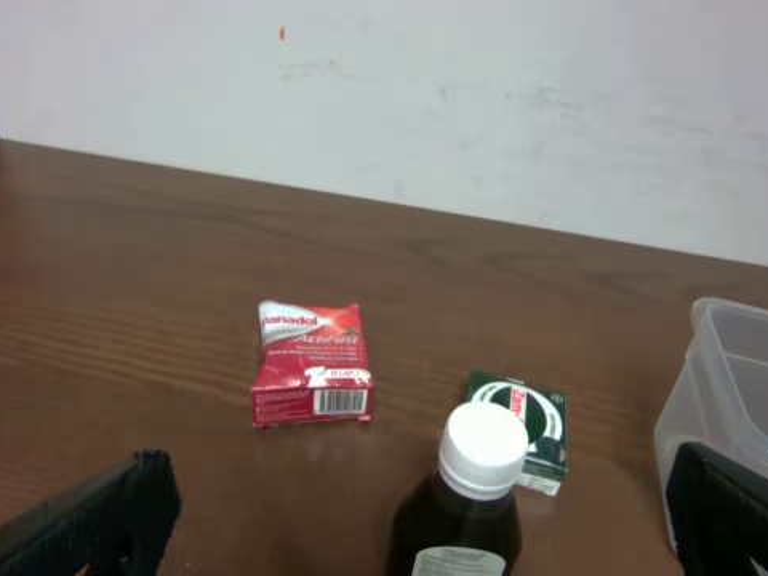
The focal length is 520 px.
**Which side border of the image, right or left, has more space between it and the green Zam-Buk box near <540, 407>?**
left

**If a marble started at the green Zam-Buk box near <540, 407> and rolled straight toward the right edge of the photo, would it cross the photo's centre line?**
no

